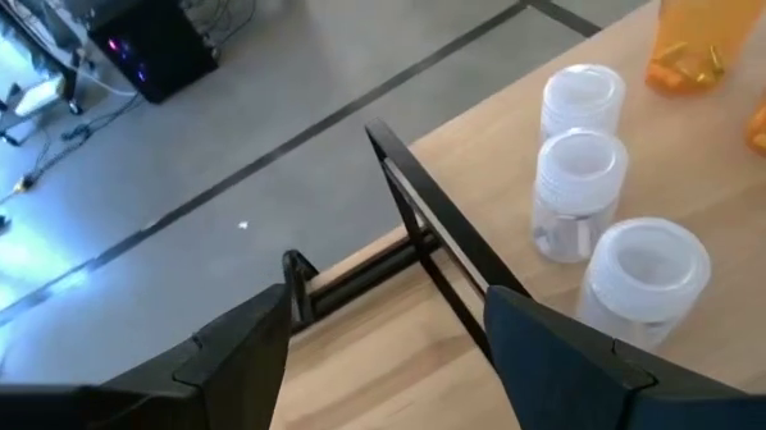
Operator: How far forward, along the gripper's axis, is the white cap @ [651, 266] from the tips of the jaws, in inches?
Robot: 1.4
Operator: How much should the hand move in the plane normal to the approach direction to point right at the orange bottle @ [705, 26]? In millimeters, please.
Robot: 157 to the right, 82 up
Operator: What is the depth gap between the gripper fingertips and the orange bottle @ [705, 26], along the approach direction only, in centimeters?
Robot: 12.5
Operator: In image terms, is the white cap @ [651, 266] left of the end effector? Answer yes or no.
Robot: no
